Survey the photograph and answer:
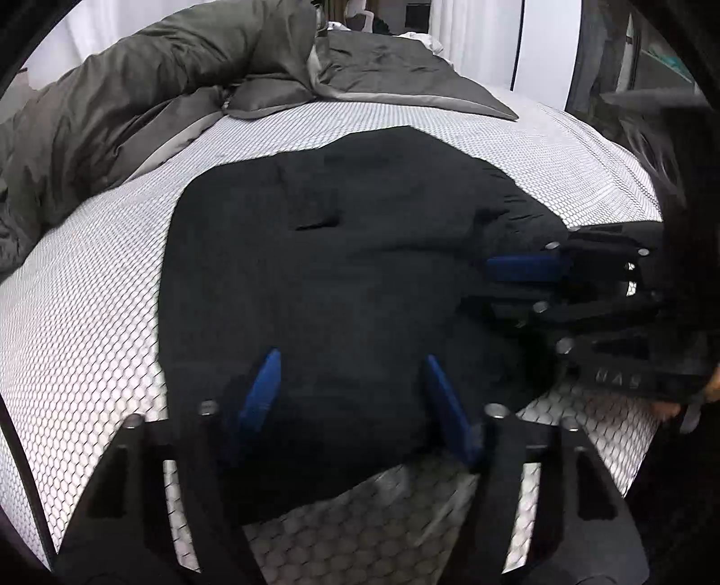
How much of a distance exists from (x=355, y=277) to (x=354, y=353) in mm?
45

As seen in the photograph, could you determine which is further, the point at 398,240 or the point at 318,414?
the point at 398,240

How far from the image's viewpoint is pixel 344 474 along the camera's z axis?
9.4 cm

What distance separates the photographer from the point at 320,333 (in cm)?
13.3

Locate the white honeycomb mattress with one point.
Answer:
(90, 279)

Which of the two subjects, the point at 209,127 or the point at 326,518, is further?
the point at 209,127

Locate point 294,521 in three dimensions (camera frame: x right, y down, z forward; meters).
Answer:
(-0.025, 0.094, 0.082)

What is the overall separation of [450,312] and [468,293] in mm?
16

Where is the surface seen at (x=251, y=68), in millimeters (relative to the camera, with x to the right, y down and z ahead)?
(-237, -498, 458)

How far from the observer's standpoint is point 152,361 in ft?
0.423

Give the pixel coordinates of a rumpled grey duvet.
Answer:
(149, 90)

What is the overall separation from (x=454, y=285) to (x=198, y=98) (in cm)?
58.2

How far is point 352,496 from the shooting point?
3.56 inches

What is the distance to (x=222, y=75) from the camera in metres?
0.428

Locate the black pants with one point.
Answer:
[342, 270]

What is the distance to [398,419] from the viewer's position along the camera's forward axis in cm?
10.4

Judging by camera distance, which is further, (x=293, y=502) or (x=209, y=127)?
(x=209, y=127)

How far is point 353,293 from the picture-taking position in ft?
0.484

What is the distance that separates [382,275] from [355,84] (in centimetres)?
58.9

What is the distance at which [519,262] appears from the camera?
133 millimetres
